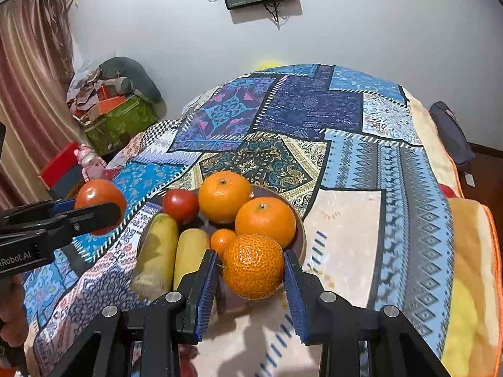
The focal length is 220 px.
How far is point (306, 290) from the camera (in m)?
0.08
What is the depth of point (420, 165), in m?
0.25
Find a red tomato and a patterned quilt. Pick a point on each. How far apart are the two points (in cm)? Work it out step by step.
Red tomato: pixel (180, 204), depth ≈ 24.8 cm
Patterned quilt: pixel (338, 140), depth ≈ 33.4 cm
Gap across the image ≈ 26.0 cm
Depth gap = 33.4 - 24.8 = 8.6 cm
Total distance = √(gap across the image² + depth gap²) = √(26.0² + 8.6²) = 27.4 cm
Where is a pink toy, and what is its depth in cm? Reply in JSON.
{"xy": [93, 165], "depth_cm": 80.9}
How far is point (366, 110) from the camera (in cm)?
35.2
